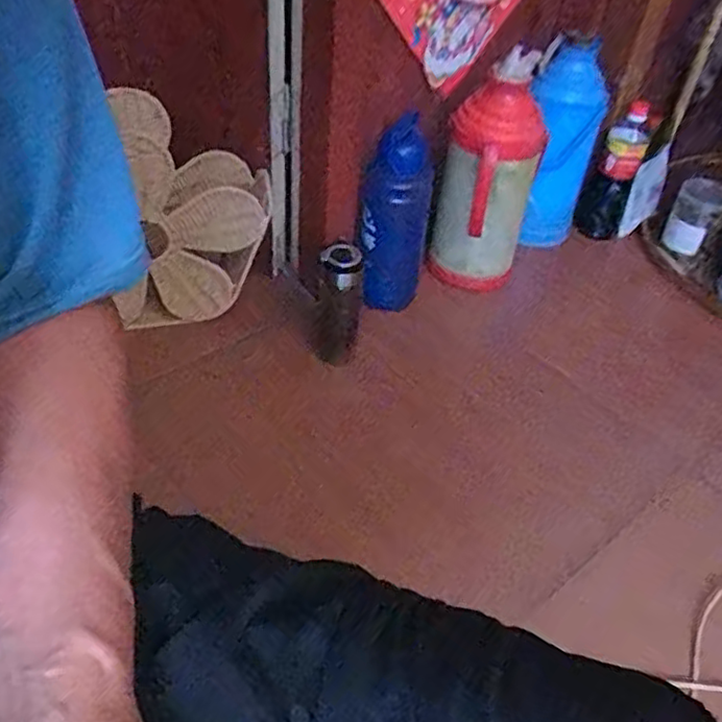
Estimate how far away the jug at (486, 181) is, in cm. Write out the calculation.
Opposite edges: (515, 45), (475, 291)
Actual size ≈ 41.2 cm
Size in pixels = √((515 - 475)² + (291 - 45)²) = 249 px
Focal length ≈ 680 px
Distance from the camera = focal length × actual size / size in pixels = 680 × 41.2 / 249 = 112.5 cm
